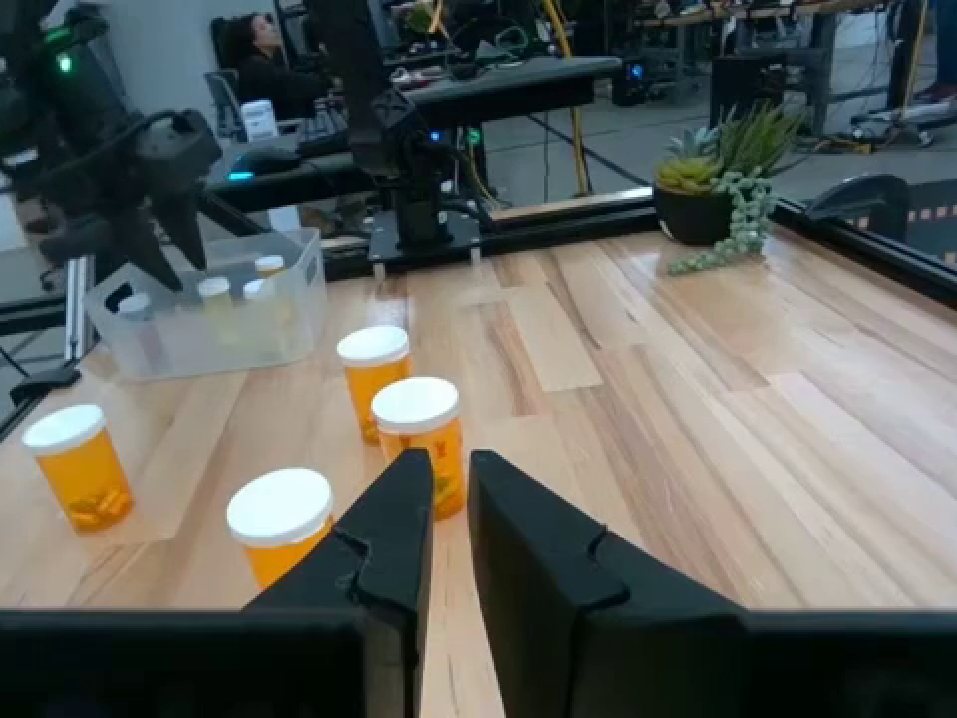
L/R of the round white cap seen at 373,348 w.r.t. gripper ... left
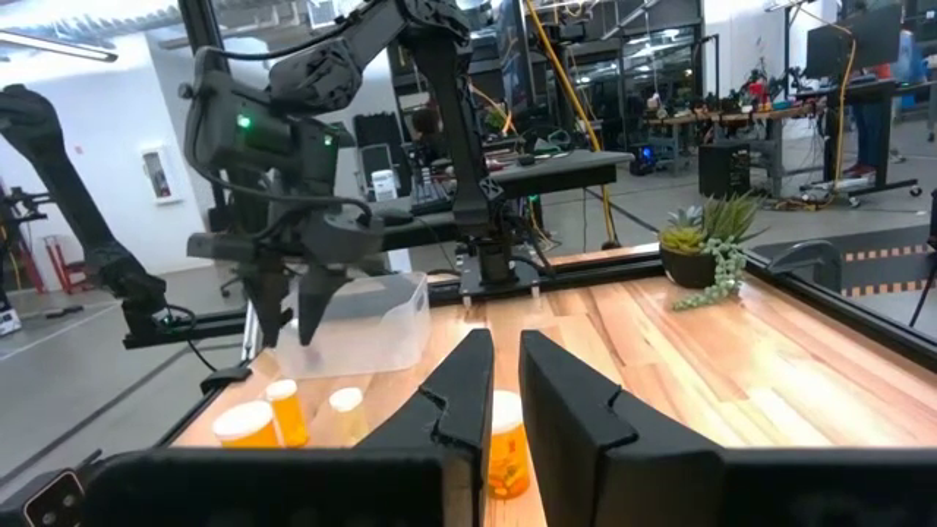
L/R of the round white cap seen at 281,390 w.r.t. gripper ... left
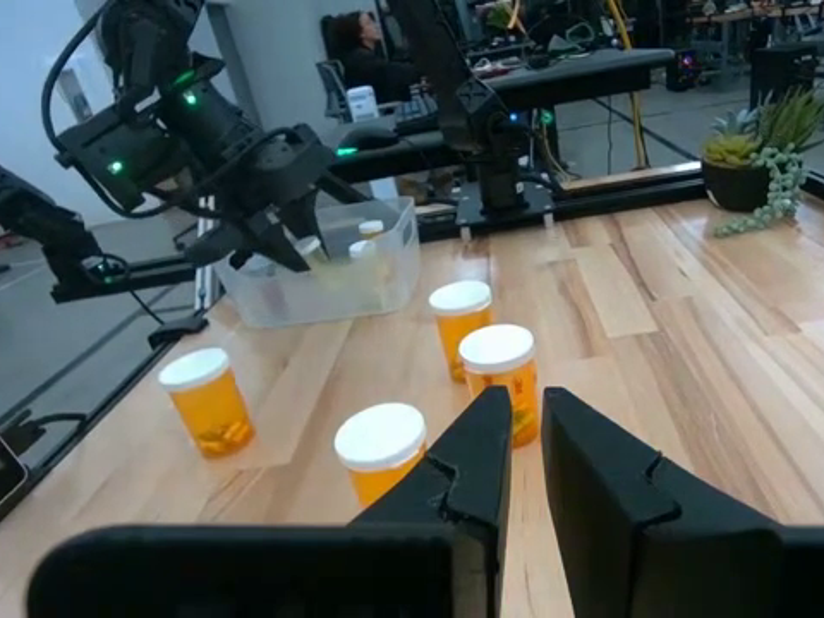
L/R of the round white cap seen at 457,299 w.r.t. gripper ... left
